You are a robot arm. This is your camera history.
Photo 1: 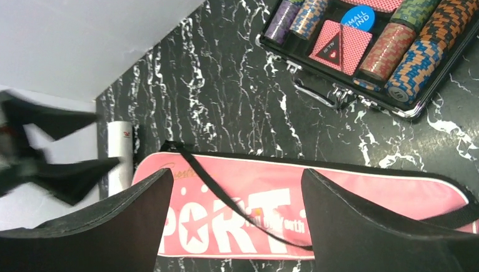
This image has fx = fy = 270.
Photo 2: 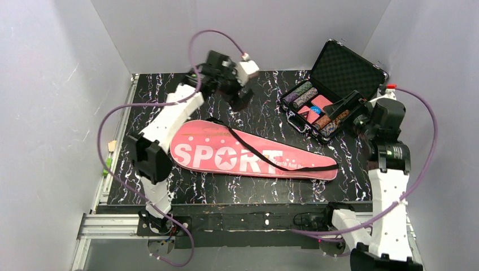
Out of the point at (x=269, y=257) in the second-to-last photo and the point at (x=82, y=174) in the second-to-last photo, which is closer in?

point at (x=82, y=174) in the second-to-last photo

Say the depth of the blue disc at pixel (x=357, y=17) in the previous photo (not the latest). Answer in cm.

40.1

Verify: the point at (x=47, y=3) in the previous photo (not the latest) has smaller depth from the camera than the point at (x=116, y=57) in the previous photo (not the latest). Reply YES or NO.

YES

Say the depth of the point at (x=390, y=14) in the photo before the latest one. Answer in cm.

37.6

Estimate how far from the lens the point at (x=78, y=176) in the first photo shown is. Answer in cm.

34.1

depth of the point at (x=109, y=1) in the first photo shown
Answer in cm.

63.0

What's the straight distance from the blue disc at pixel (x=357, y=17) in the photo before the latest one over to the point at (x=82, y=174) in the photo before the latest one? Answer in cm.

44.3

